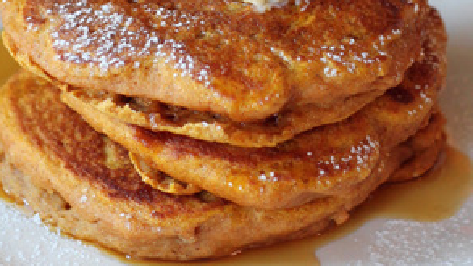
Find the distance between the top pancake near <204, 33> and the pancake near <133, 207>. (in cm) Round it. 4
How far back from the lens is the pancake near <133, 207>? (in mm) 423
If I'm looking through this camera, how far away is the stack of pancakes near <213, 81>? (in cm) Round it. 41
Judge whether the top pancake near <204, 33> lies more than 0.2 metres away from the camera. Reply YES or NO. YES
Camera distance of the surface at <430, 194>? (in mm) 453
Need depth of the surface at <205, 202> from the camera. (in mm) 425
